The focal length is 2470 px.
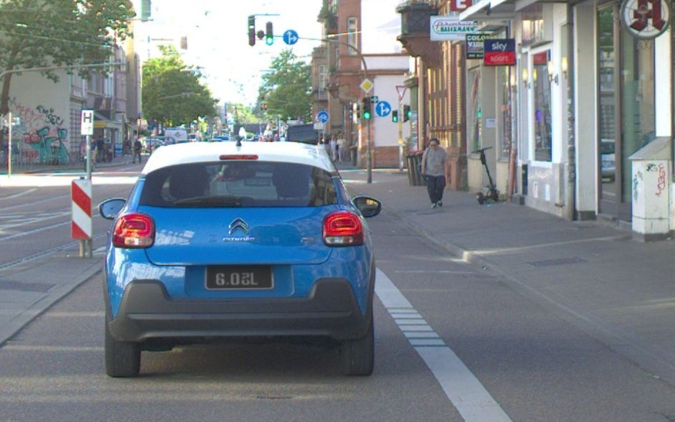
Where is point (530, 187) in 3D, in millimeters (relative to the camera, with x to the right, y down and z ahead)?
(4048, -486, 52005)

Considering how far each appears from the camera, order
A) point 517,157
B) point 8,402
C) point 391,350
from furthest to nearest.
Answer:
point 517,157 > point 391,350 > point 8,402

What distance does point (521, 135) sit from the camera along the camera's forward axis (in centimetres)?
5673

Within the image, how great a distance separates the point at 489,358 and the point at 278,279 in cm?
309

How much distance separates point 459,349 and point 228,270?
3.87 metres

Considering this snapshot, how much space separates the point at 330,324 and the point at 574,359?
10.2 ft

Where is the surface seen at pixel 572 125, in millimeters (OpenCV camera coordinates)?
(4270, -1533, 44979)

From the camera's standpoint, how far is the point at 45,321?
20579mm

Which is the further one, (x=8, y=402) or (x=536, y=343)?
(x=536, y=343)

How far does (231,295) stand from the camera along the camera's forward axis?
14650mm

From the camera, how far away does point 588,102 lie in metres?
44.1

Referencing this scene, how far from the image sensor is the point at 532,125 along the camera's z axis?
2180 inches

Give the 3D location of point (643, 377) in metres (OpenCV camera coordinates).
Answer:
(1.98, 1.07, 16.04)

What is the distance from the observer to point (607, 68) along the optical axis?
41.7 m

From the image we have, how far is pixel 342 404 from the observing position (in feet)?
46.7

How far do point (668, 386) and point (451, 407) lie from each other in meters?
1.95

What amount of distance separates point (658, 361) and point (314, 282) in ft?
11.5

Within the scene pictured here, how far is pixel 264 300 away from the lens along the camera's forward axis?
14618 mm

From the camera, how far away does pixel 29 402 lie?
14.4 m

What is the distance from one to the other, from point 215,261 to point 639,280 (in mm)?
11583

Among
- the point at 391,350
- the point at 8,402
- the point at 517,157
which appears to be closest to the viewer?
the point at 8,402

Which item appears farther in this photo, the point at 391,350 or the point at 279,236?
the point at 391,350
